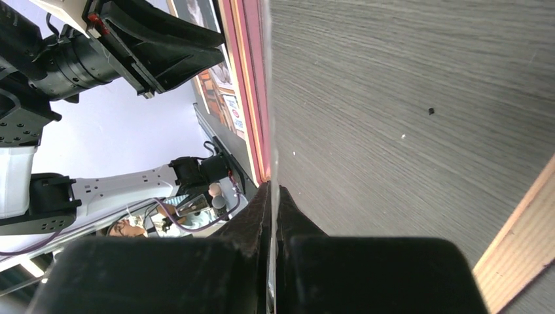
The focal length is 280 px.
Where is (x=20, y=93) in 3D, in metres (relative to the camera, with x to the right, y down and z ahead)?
(-0.271, -0.068, 0.294)

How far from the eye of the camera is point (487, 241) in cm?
14.7

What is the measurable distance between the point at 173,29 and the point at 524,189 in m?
0.324

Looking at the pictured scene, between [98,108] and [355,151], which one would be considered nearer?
[355,151]

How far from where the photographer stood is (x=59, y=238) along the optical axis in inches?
31.91

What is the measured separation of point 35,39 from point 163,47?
121 mm

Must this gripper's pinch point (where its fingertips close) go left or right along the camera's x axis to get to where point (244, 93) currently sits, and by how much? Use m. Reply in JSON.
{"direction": "left", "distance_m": 0.043}

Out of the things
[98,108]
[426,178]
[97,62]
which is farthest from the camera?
[98,108]

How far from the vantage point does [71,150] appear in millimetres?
824

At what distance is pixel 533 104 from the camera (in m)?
0.107

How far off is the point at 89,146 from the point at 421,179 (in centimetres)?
94.3

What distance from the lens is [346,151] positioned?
0.233 meters

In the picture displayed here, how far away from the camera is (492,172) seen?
13.1cm

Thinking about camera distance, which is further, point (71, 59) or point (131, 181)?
point (131, 181)

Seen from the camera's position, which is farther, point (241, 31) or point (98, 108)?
point (98, 108)

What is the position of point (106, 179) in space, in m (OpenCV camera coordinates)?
(-0.343, 0.043, 0.557)

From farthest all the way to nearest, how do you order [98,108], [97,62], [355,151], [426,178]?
[98,108], [97,62], [355,151], [426,178]

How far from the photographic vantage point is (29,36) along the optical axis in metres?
0.269

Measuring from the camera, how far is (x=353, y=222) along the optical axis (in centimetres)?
26.7

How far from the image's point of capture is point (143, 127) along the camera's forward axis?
0.895m

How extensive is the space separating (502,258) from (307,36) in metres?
0.189

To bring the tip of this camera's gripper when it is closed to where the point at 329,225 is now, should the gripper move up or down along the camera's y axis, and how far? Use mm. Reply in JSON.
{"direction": "down", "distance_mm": 59}

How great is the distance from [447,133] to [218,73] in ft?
1.344

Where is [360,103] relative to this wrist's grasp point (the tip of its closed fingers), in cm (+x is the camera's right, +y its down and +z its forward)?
(5.9, -5.5, 4.7)

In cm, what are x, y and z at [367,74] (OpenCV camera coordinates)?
(5.6, -5.3, 17.9)

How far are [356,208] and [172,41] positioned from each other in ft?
0.807

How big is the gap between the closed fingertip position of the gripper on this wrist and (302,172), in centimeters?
18.6
